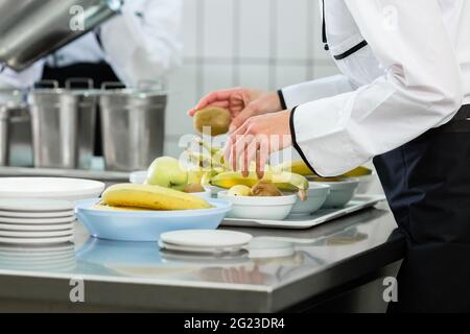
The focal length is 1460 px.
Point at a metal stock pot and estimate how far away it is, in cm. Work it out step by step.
Location: (133, 124)
Opposite edges: (126, 170), (140, 82)
Size in pixels = √((140 - 126)² + (170 - 82)²) = 89 px
True size ≈ 25.7 cm
Distance from the camera = focal length × true size / size in pixels = 1460 × 25.7 / 89 = 421.6 cm
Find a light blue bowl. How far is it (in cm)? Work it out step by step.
Location: (146, 221)
Opposite edges: (81, 221), (224, 217)
Size in pixels = √((224 - 81)² + (221 - 217)²) = 143 px
True size ≈ 25.1 cm
Distance from the camera = focal length × true size / size in pixels = 1460 × 25.1 / 143 = 256.3 cm
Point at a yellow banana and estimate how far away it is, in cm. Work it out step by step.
Location: (151, 197)
Opposite edges: (102, 194), (210, 205)
Size in pixels = √((210 - 102)² + (205 - 194)²) = 109 px
True size ≈ 19.3 cm
Distance from the camera = focal length × true size / size in pixels = 1460 × 19.3 / 109 = 258.5 cm
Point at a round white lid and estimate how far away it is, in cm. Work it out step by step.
Location: (206, 238)
Opposite edges: (161, 237), (251, 239)
Size in pixels = √((251 - 161)² + (239 - 237)²) = 90 px
True size ≈ 15.3 cm
Distance from the camera = focal length × true size / size in pixels = 1460 × 15.3 / 90 = 248.2 cm
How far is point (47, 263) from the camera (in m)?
2.407
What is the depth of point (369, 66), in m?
2.913
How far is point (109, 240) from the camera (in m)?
2.623
